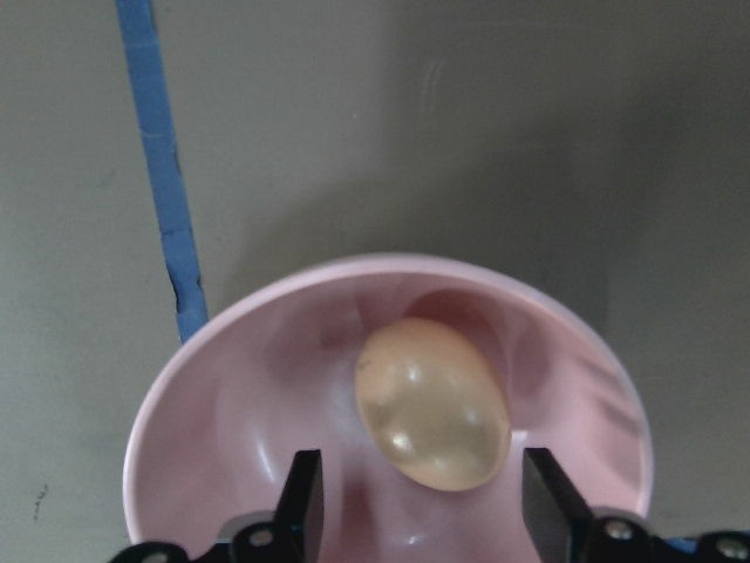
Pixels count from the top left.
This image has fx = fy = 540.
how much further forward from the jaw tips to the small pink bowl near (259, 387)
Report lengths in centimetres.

The along-axis distance from the fingertips to the small pink bowl near (259, 387) works out to 1.0 centimetres.

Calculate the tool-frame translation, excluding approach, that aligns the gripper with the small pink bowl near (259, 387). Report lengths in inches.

In the end effector's frame, pointing the fingers straight at the small pink bowl near (259, 387) calls for a shift of 1.9 inches left and 1.0 inches up.

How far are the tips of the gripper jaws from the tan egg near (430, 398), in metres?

The gap from the gripper tips to the tan egg near (430, 398) is around 0.026 metres.

